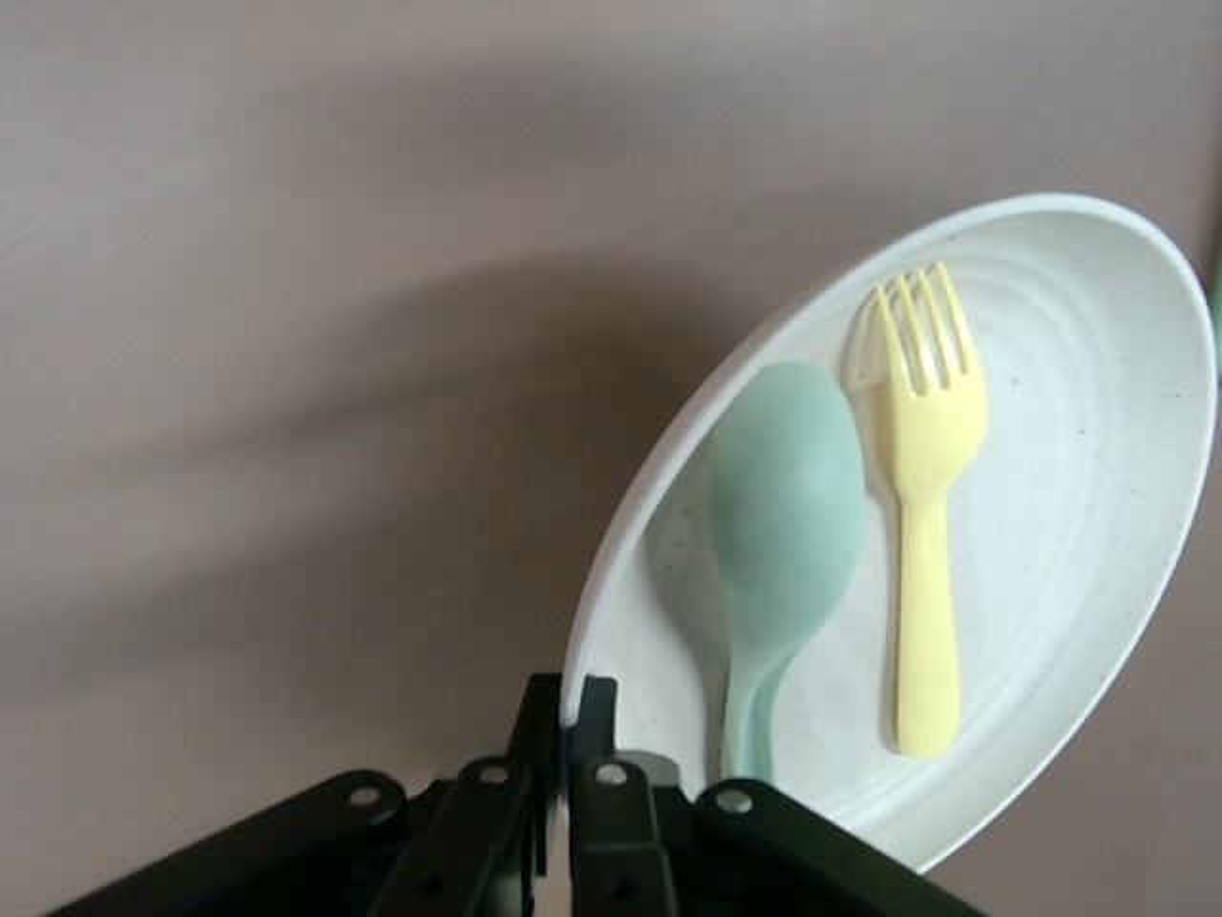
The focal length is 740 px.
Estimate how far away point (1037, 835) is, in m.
0.45
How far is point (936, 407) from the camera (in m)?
0.17
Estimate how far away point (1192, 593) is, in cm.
40.8
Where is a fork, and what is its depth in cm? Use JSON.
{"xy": [940, 400], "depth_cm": 16.6}
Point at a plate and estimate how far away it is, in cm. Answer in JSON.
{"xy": [1089, 314], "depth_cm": 17.4}
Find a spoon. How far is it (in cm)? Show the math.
Pixel: (787, 478)
Edges: (719, 573), (854, 566)
Apparent span = sqrt((854 - 719)**2 + (573 - 566)**2) = 135 px
Real span ~ 3.0 cm
Depth = focal length * real span / apparent span = 740 * 3.0 / 135 = 16.4 cm
